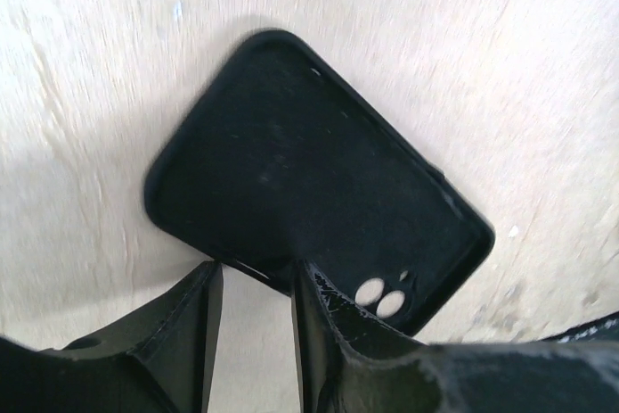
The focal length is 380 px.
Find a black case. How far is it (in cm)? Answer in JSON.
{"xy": [289, 178], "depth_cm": 14.1}
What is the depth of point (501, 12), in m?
0.141
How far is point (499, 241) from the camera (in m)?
0.197
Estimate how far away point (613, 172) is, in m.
0.199
